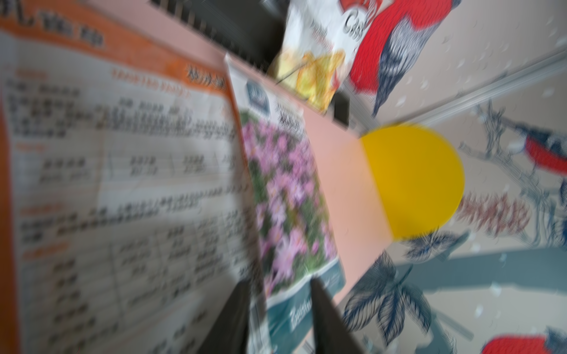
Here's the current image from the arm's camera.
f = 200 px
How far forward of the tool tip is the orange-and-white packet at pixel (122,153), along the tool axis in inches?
0.5 inches.
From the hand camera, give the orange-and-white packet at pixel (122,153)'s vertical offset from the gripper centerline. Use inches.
2.3 inches up.
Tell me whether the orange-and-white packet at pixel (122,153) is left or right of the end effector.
Left.
